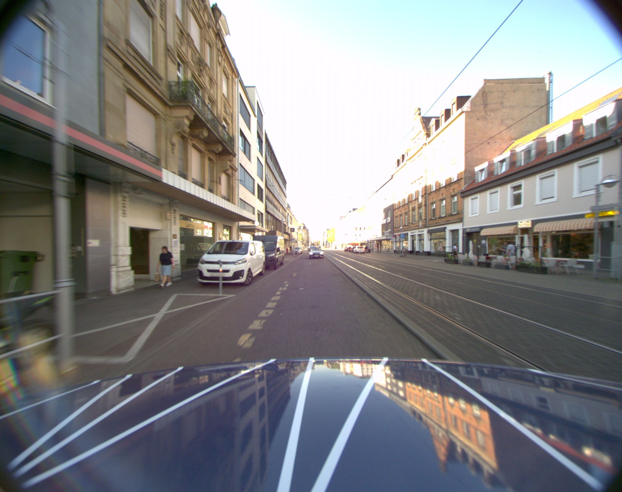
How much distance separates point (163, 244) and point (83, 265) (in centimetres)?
364

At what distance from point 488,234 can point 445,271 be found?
1001 cm

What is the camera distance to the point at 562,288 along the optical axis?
27.7 ft

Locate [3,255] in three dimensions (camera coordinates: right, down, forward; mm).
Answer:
(-9171, 223, 6486)

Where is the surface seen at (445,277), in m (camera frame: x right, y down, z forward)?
(6.69, 1.43, 10.93)

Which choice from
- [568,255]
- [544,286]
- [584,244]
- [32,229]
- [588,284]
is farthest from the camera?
[584,244]

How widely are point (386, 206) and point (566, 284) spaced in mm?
42551

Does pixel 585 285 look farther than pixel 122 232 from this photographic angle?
Yes

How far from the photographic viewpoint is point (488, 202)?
20.8 meters

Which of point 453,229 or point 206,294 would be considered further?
point 453,229

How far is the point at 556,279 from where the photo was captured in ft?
35.5

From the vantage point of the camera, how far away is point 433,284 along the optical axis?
875cm

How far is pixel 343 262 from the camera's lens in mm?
20438

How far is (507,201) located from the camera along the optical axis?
18.7m

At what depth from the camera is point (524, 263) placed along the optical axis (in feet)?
45.9

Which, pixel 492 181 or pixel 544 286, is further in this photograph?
pixel 492 181

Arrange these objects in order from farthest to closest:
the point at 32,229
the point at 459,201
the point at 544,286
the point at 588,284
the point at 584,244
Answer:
the point at 459,201 → the point at 584,244 → the point at 588,284 → the point at 544,286 → the point at 32,229

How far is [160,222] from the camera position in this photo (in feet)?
31.4

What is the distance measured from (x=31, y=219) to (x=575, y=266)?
85.3 feet

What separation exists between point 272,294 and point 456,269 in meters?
13.9

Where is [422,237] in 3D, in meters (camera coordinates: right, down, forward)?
(17.46, -1.77, 34.51)

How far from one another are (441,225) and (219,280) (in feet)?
94.9

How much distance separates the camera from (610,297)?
6.96 m
